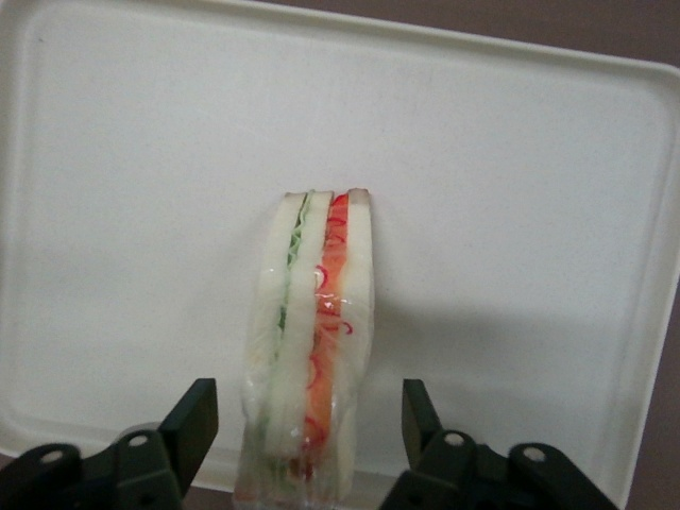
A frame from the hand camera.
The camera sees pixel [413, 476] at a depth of 9 centimetres.
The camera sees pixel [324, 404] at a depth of 15 centimetres.
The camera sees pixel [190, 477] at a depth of 13 centimetres.
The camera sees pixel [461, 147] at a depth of 22 centimetres.
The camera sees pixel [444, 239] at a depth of 23 centimetres.
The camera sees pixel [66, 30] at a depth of 22 centimetres.
